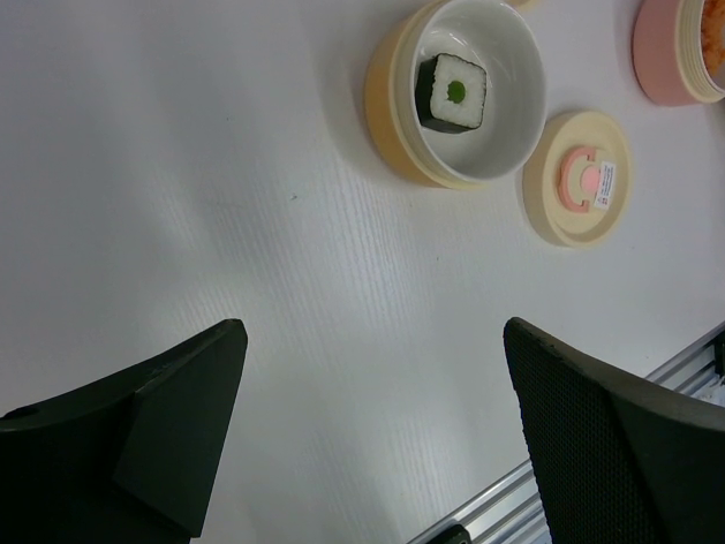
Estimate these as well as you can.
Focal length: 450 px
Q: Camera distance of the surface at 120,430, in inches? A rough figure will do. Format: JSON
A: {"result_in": 3}
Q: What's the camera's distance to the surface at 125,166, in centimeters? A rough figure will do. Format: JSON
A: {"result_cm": 24}
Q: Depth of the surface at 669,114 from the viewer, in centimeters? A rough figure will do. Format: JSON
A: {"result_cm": 44}
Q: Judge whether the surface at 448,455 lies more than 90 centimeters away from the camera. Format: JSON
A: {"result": false}
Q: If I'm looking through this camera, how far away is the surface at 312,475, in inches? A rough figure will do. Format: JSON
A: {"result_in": 13}
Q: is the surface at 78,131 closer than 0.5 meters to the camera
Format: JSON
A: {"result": true}
